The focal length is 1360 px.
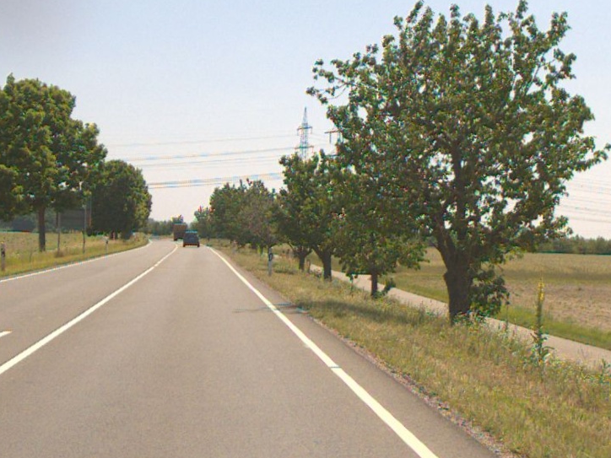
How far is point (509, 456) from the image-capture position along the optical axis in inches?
377

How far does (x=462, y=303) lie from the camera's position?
29224 millimetres

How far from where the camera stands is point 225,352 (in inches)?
697

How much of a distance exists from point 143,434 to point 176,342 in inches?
344

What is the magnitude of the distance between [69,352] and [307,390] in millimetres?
4827

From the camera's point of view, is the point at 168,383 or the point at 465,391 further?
the point at 168,383

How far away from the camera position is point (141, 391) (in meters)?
13.2

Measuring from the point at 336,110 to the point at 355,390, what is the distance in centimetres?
1876

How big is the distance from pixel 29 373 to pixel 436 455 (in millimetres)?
6529

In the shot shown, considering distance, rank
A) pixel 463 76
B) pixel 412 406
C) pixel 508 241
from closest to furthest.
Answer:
1. pixel 412 406
2. pixel 508 241
3. pixel 463 76

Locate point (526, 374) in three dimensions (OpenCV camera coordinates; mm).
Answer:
(2666, 1679, 16638)

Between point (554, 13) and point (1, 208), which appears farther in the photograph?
point (1, 208)

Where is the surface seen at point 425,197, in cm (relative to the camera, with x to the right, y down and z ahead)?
(251, -62, 2876)

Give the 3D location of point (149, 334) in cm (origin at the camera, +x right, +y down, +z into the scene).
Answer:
(-237, 153, 2065)

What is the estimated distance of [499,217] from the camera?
28228 millimetres

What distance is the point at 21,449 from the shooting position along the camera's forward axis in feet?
31.2

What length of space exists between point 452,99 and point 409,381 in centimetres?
1514

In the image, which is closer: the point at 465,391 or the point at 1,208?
the point at 465,391

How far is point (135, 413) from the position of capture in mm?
11556

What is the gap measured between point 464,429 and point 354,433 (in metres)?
0.94

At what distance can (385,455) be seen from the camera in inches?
376

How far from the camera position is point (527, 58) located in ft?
104

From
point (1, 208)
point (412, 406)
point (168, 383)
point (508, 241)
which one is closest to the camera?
point (412, 406)
